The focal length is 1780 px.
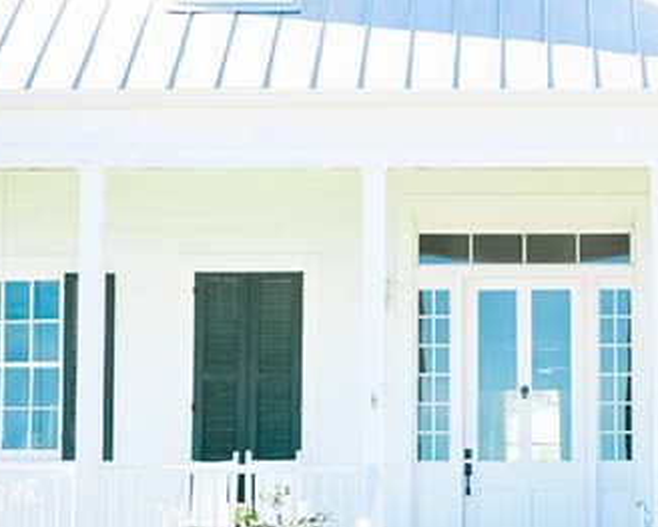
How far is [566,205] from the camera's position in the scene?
53.4 ft

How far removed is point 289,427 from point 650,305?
3406 mm

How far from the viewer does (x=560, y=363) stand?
53.1 feet

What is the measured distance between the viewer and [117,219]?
16589 millimetres

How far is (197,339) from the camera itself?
16.2m

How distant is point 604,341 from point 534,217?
131 cm

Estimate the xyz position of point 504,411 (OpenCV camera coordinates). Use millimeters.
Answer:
(1594, 1353, 16167)

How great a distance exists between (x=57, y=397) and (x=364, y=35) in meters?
4.38

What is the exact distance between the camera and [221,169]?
49.1 ft

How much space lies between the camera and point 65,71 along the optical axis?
14.9 meters

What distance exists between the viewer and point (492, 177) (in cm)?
1633

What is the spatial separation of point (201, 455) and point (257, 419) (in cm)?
59

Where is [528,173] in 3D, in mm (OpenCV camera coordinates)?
(1830, -831, 16308)

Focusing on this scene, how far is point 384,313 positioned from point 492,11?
291 cm

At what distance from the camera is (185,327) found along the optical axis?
16.4 meters

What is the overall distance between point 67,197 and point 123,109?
7.49 feet

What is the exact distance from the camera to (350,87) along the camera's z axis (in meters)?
14.5

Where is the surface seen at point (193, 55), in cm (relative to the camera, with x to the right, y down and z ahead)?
(-112, -174, 1510)
